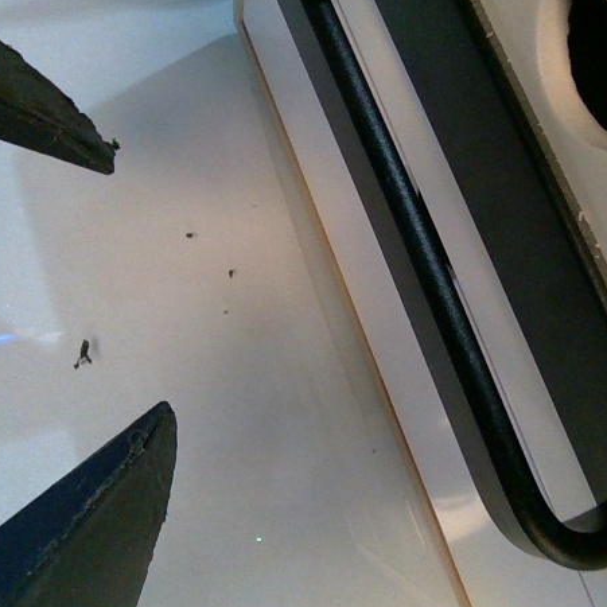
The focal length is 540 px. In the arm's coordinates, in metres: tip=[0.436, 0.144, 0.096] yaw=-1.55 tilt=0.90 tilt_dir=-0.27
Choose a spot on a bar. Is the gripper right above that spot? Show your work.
Bar: at (432, 271)
Going straight down, the gripper lands at: (243, 455)
Offset right in the image ≈ 0.006 m
Offset up in the image ≈ 0.029 m
Image right, in the arm's axes = (cos(yaw), sin(yaw)) = (cos(-1.55), sin(-1.55)) = (0.021, -1.000)
Image up, in the arm's axes = (-sin(yaw), cos(yaw)) = (1.000, 0.021)
Move = offset right × image right + offset up × image up = 0.006 × (0.021, -1.000) + 0.029 × (1.000, 0.021) = (0.029, -0.005) m
New position = tip + move = (0.436, 0.144) + (0.029, -0.005) = (0.465, 0.139) m
Distance to move = √(0.029² + (-0.005)²) = 0.029 m
Lined up (within 0.02 m)? 0.029 ≥ 0.02, so no
